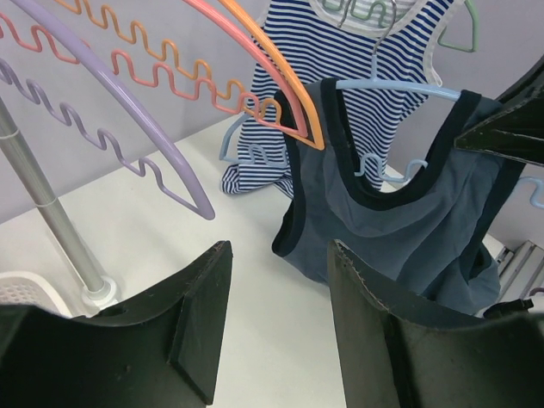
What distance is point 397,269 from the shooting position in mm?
403

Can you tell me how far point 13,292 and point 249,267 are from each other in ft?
1.236

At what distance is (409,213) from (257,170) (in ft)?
1.403

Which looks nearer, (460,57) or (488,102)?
(488,102)

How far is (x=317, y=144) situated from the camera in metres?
0.353

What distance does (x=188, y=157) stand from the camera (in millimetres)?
811

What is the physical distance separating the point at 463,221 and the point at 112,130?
675 mm

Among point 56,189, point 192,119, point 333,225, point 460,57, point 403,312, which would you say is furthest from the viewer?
point 192,119

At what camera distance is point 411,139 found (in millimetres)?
801

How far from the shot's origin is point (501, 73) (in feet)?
1.981

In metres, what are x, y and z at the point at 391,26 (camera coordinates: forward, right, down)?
(0.503, 0.180, -0.269)

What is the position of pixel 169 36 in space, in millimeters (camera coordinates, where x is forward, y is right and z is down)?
(671, -206, -335)

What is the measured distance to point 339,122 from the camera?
337 millimetres

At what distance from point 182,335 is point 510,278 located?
0.773 meters

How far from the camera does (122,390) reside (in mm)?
56

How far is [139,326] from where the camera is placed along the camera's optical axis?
0.182 feet

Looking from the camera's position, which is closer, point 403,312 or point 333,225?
point 403,312

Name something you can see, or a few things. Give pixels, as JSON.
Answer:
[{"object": "hanger", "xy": [401, 85]}]
